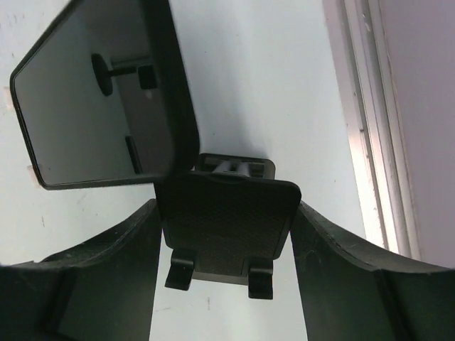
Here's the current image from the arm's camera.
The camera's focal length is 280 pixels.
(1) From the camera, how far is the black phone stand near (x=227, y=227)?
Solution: Its depth is about 0.142 m.
